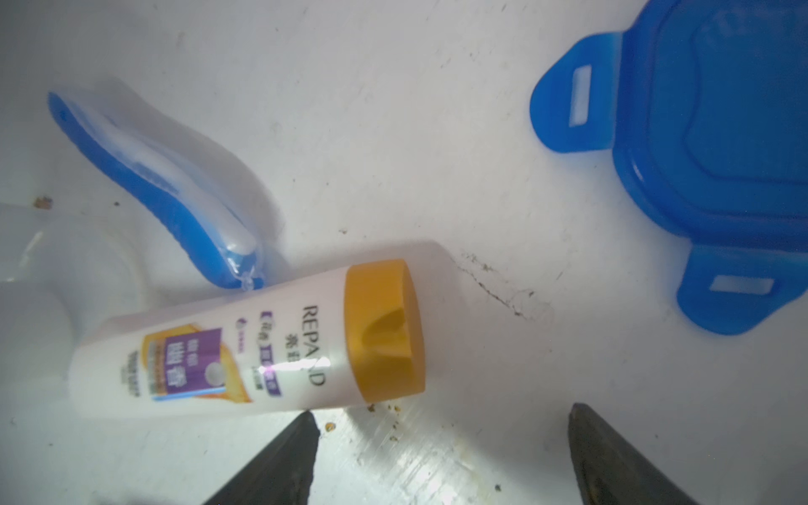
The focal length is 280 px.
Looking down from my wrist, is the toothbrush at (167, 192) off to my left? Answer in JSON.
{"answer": true}
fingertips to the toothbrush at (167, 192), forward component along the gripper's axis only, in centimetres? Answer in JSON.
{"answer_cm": 4.3}
